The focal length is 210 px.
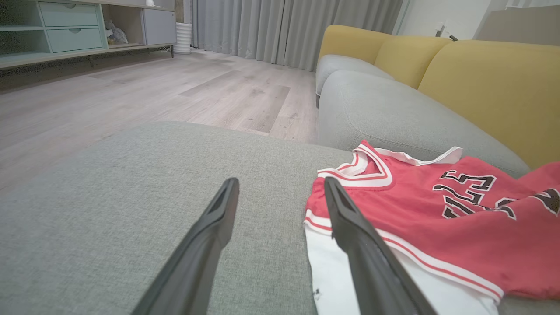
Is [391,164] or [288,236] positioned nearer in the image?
[288,236]

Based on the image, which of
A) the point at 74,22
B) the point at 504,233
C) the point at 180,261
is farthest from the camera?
the point at 74,22

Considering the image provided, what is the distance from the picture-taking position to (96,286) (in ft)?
0.435

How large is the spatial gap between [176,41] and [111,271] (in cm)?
315.5

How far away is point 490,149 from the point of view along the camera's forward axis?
0.569 meters

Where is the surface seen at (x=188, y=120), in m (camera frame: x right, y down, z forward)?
(-0.510, -0.263, 1.180)

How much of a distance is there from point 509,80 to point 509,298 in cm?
98.1

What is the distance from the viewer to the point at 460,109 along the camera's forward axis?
0.960 metres

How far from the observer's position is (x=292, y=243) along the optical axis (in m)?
0.180

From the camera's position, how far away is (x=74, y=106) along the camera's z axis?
1097mm

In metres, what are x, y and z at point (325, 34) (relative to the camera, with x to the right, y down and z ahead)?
(0.551, -1.628, 2.581)

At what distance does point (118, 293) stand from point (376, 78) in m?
1.394

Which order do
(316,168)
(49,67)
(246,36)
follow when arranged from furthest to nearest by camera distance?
(246,36)
(49,67)
(316,168)

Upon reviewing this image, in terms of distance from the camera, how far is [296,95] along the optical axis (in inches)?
78.46

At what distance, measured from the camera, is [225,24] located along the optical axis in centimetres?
311.4

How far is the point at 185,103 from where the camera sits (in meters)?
1.369

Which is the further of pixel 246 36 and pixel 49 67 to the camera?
pixel 246 36

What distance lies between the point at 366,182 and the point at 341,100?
63.0cm

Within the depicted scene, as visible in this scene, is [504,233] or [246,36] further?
[246,36]

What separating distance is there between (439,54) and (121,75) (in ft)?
7.363

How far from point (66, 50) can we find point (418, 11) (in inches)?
125.65

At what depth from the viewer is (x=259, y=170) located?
26.6cm

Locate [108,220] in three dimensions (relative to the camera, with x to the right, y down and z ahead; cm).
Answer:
(-14.6, 4.5, 17.7)
